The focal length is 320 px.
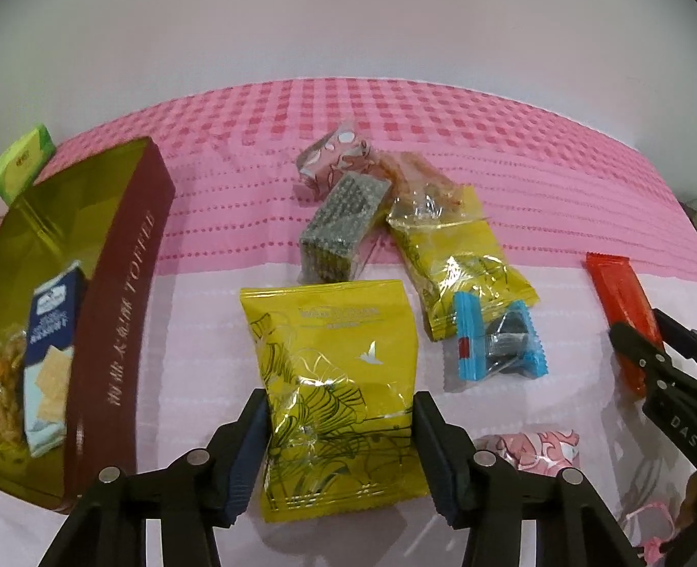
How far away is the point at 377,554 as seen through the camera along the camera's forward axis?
94 mm

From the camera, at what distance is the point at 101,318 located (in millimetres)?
109

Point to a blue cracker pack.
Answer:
(50, 367)

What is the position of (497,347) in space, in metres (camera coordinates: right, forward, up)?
(0.067, 0.127, -0.027)

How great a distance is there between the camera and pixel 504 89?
340 millimetres

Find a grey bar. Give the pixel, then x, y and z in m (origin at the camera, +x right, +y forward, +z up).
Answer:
(339, 229), at (-0.004, 0.143, 0.025)

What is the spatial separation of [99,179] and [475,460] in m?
0.297

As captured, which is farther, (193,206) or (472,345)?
(193,206)

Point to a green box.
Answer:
(17, 168)

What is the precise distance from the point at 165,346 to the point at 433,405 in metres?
0.133

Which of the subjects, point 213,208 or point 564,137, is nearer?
point 213,208

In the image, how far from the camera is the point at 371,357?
0.360 feet

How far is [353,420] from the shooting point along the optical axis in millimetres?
98

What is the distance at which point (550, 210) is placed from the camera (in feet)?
0.704

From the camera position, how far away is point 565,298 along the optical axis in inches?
6.65

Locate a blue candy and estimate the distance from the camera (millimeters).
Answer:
(497, 342), 128 millimeters

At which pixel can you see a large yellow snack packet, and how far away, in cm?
[339,393], 10.2 cm

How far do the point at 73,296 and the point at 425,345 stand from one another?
20.8 cm

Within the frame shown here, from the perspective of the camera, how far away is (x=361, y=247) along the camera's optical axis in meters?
0.145

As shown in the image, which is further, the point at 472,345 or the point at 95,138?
the point at 95,138

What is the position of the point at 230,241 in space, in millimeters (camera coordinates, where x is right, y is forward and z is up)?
(-72, 181, 27)

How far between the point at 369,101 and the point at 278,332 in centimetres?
28.4
